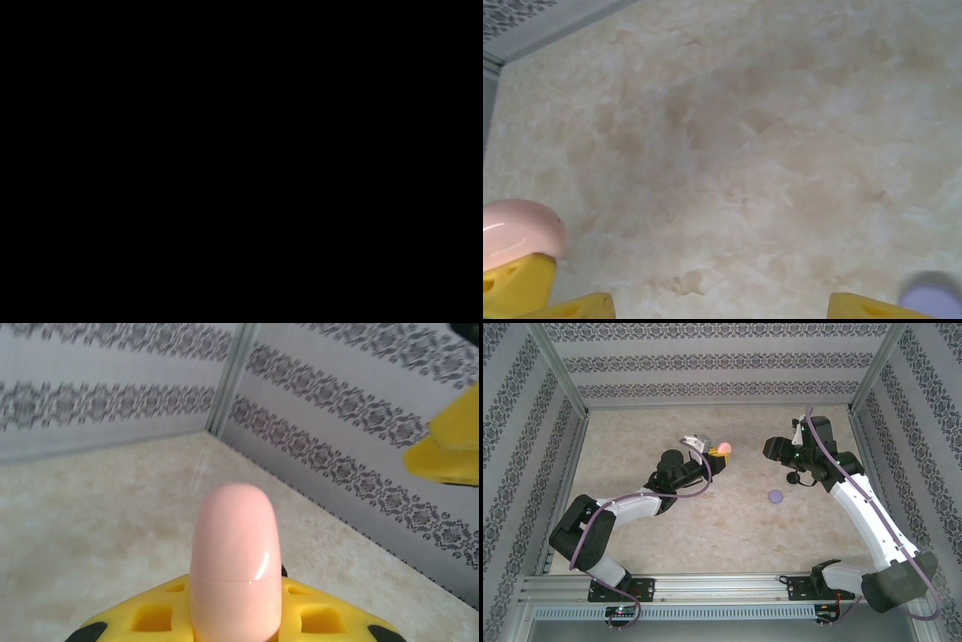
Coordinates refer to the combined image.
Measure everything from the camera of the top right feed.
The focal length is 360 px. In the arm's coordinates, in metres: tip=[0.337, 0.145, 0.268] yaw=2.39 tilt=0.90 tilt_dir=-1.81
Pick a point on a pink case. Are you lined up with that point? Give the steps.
Pink case: pixel (511, 234)
Spot straight below the gripper: (880, 293)
Offset right in the picture ≈ -0.128 m
Offset up in the picture ≈ 0.031 m
Picture right, in the arm's axes = (cos(yaw), sin(yaw)) = (cos(2.39), sin(2.39)) = (-0.731, 0.683)
Picture up, in the arm's axes = (-sin(yaw), cos(yaw)) = (-0.683, -0.731)
Move = offset right × picture right + offset up × picture up = -0.128 × (-0.731, 0.683) + 0.031 × (-0.683, -0.731) = (0.072, -0.110) m
Target = tip + move = (0.337, 0.145) + (0.072, -0.110) = (0.409, 0.035) m
Length of the move = √(0.072² + (-0.110)²) = 0.131 m
Lined up (within 0.02 m)? 0.131 ≥ 0.02, so no
